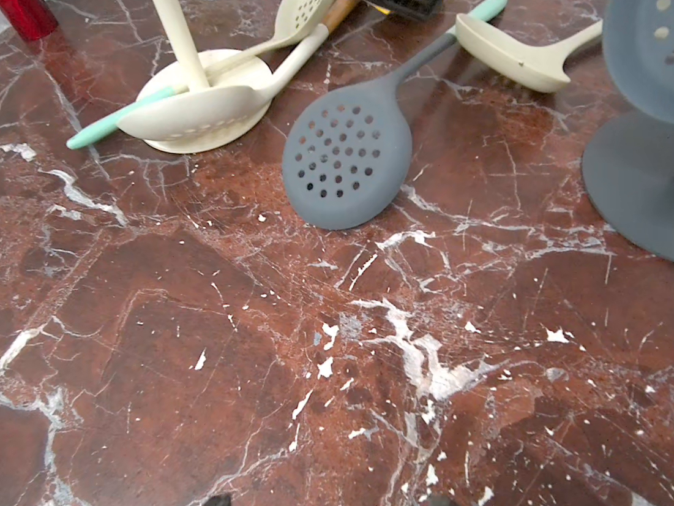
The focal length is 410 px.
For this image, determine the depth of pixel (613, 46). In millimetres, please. 214 mm
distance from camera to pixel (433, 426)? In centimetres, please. 23.2 cm
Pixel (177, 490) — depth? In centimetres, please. 22.6 cm
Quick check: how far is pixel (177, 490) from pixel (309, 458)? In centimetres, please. 7.7 cm
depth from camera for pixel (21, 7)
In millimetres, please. 486 mm
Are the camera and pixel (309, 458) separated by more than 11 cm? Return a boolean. true
